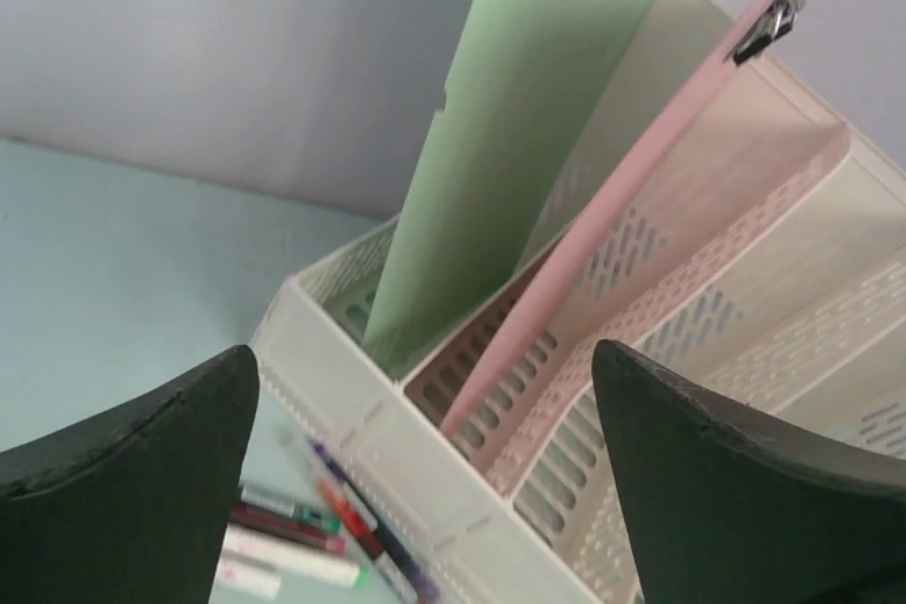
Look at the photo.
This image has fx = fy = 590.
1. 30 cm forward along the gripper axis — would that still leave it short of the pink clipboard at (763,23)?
No
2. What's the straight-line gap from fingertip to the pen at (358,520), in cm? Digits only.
22.5
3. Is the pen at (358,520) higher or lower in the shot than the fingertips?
Lower
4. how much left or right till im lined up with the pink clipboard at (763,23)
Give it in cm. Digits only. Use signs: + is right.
13.8
